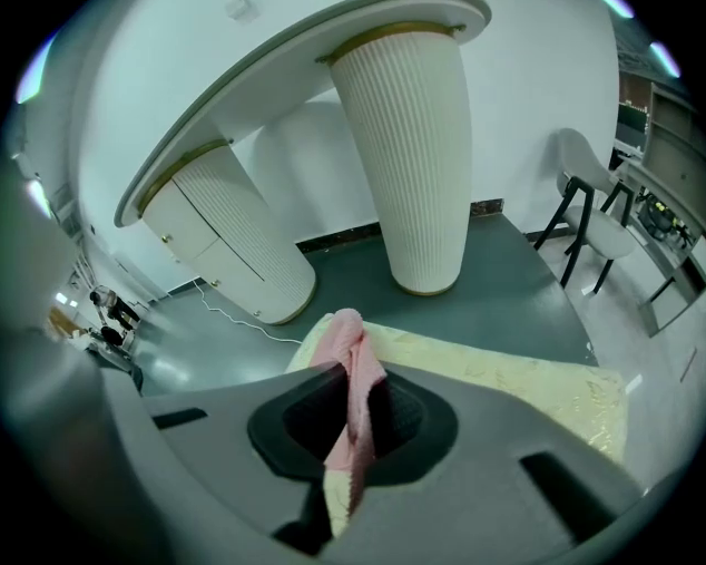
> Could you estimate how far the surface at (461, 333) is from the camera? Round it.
20 inches
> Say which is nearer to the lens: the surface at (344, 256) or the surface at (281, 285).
the surface at (281, 285)
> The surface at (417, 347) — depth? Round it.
5 inches
